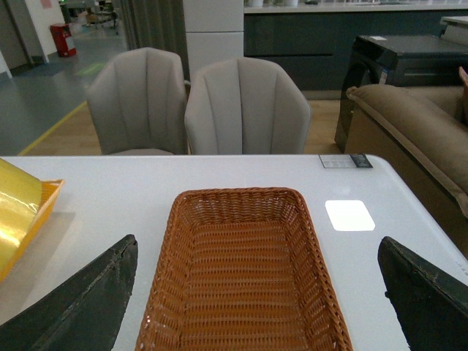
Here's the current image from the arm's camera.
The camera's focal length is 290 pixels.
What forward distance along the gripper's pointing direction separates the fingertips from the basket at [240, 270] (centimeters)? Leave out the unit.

26.3

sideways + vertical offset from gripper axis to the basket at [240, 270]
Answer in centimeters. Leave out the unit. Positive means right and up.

[0.3, -30.2]

